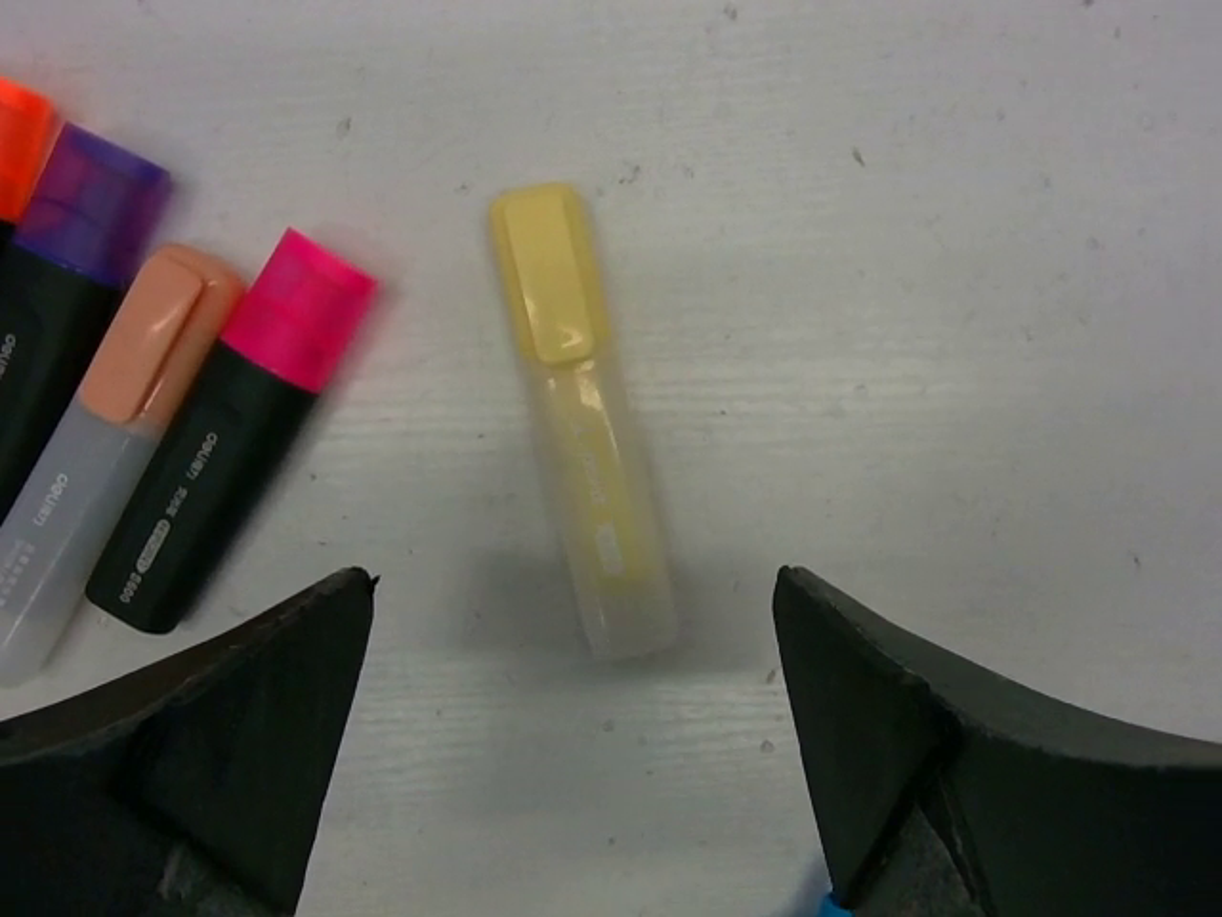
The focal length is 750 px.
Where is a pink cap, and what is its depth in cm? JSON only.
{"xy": [298, 316], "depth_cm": 17.7}
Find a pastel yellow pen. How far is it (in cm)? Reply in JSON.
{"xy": [596, 469], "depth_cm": 17.9}
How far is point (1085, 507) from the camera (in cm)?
19.3
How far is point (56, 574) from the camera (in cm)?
18.1
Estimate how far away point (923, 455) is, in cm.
19.3
